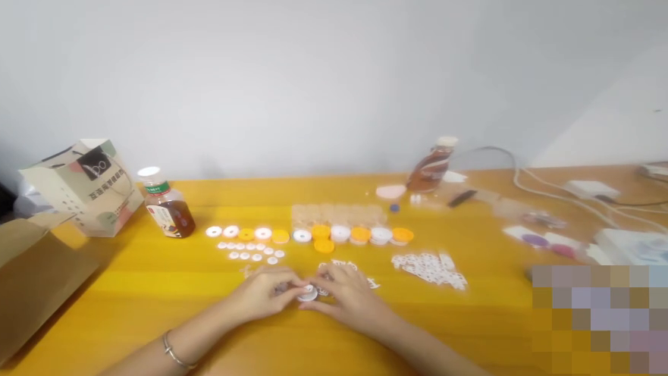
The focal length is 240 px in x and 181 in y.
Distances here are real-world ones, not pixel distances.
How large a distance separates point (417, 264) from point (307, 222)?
199mm

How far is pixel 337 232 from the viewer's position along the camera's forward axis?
0.488m

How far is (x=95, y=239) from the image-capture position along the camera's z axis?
367mm

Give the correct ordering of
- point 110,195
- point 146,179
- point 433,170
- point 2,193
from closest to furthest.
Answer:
point 146,179
point 110,195
point 433,170
point 2,193

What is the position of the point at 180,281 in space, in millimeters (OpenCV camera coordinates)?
(-248, 214, 340)

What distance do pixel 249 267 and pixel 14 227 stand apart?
1.196ft

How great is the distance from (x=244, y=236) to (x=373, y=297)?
0.820 ft

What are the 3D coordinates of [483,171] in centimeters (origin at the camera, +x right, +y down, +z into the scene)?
(35.8, -5.3, 81.8)

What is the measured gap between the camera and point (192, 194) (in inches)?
22.19

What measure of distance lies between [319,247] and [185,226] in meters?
0.272

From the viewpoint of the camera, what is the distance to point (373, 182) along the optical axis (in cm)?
70.3

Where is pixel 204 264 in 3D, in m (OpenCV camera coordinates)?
(-0.222, 0.186, 0.376)

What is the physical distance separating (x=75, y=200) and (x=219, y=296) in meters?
0.350

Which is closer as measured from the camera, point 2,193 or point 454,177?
point 454,177

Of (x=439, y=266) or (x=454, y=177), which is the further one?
(x=454, y=177)

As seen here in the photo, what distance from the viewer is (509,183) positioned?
0.766m

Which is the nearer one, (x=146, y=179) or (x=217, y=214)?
(x=146, y=179)

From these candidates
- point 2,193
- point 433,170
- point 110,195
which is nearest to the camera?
point 110,195

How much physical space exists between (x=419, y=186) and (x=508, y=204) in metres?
0.159

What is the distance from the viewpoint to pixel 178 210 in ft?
1.299

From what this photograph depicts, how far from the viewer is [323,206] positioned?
1.765 ft

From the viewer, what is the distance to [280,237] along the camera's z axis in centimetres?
46.4

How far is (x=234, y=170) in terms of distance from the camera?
1238 mm
